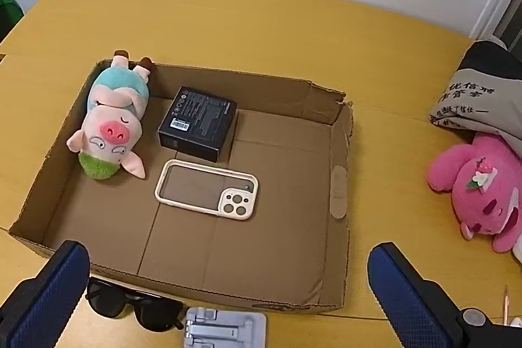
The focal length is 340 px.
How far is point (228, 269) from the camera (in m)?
0.450
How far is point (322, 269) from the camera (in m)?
0.452
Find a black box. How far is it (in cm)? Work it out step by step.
Position in the image: (198, 121)
Edges: (167, 113), (228, 133)
Span in the image = √((228 - 167)² + (133 - 113)²) = 64 px
Physical span ≈ 10.4 cm
Distance from the camera = focal length × physical span / span in the image = 340 × 10.4 / 64 = 55.2 cm
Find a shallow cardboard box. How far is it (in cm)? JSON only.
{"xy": [283, 258], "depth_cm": 46.1}
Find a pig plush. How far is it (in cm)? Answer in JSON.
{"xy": [110, 131], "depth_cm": 46.1}
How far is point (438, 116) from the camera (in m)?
0.590
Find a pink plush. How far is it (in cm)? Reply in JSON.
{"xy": [482, 174], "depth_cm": 42.7}
